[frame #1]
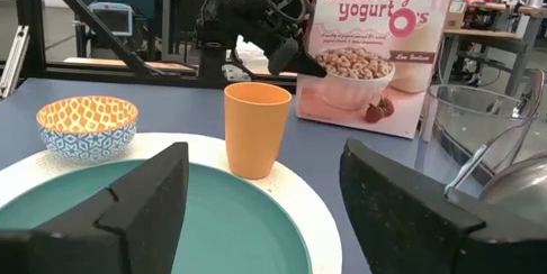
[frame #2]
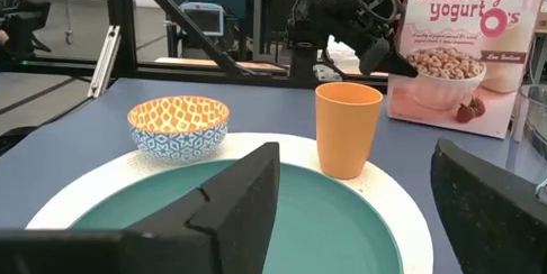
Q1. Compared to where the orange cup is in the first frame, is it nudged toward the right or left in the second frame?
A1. right

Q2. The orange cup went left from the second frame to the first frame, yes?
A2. yes

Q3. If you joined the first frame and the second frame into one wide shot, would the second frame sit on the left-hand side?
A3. yes

